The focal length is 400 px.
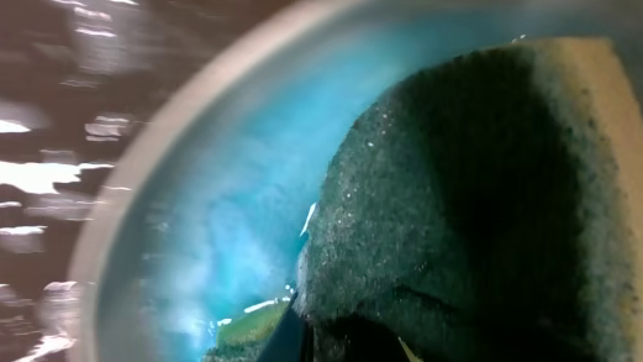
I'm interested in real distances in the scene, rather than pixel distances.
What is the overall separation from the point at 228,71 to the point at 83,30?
0.092 ft

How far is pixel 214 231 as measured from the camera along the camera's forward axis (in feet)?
0.319

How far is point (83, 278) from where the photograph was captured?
0.105 metres

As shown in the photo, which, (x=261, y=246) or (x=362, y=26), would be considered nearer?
(x=362, y=26)

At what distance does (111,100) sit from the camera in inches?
3.29

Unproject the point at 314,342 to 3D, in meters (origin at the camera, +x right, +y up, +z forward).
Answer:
(-0.001, -0.031, 0.077)

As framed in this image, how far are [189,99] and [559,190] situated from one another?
8.2 cm

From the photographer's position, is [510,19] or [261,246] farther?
[261,246]

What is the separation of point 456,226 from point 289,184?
0.039 m

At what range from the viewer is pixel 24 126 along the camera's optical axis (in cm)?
8.5

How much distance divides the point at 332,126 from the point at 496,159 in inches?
1.41

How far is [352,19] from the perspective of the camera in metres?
0.076

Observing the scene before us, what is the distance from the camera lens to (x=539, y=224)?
8.9 cm

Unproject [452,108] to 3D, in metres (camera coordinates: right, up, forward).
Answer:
(0.028, 0.015, 0.083)

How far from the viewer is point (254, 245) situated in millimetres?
99

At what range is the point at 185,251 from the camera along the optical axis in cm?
9.9

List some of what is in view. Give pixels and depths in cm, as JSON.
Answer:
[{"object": "green-and-yellow scouring sponge", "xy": [470, 215], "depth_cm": 8.8}]
